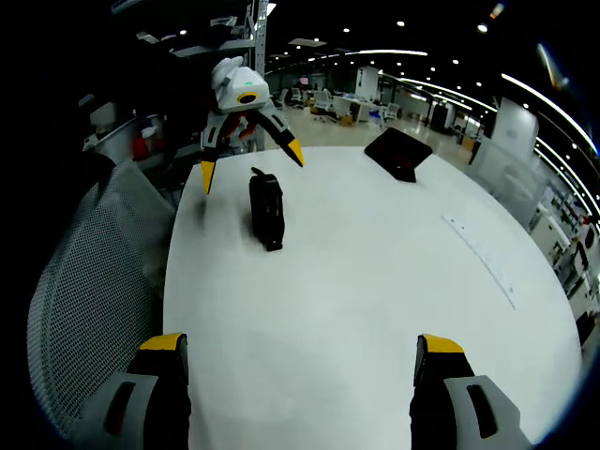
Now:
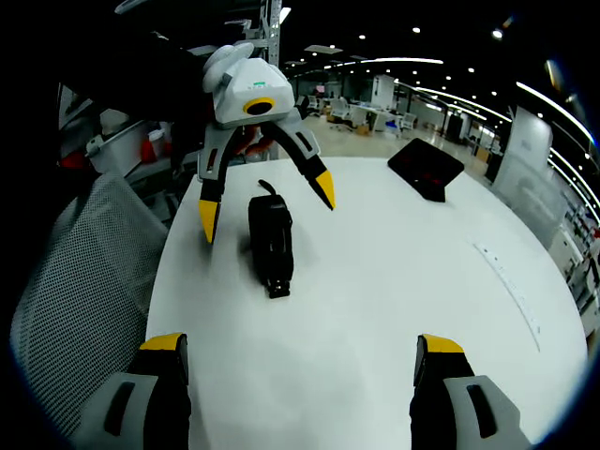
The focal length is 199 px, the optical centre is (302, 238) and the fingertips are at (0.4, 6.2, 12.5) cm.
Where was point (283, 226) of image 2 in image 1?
[277, 194]
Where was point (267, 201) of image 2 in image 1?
[263, 178]
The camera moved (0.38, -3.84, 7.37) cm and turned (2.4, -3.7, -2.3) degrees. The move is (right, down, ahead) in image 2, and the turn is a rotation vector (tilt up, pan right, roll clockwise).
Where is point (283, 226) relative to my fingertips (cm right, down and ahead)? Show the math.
Same point in image 1: (277, 194)
Lens distortion: small
Without the rotation = (277, 194) rotated by (-2.4, 3.7, 2.3) degrees = (292, 202)
Parallax in y = 202 - 226 = -24 px
Pixels from centre = 202 - 238 = -36 px
Depth = (focal length · move down - pixels from centre · move ahead) / parallax = (199 · (-3.84) - (-36) · 7.37) / (-24) = (-764.16 - (-265.32)) / (-24) = -498.84 / (-24) = 20.8 cm
Right of the camera = (x - centre x) · depth / focal length = (283 - 302) · 20.8 / 199 = -2.0 cm
Down from the camera = (y - centre y) · depth / focal length = (226 - 238) · 20.8 / 199 = -1.3 cm
Offset = (right, down, depth) - fingertips = (-2.0, -1.3, 20.8) - (0.4, 6.2, 12.5) = (-2.4, -7.5, 8.3) cm
Would the fingertips close on that exact spot? no
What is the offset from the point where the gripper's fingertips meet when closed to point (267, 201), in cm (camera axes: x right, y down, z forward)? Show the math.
Same point in image 1: (263, 178)
Lens distortion: too large to triangulate
Depth ≈ 21.8 cm
Right of the camera ≈ -3.9 cm
Down from the camera ≈ -4.2 cm
Offset = (right, down, depth) - fingertips = (-3.9, -4.2, 21.8) - (0.4, 6.2, 12.5) = (-4.3, -10.4, 9.3) cm
Would the fingertips close on that exact spot? no
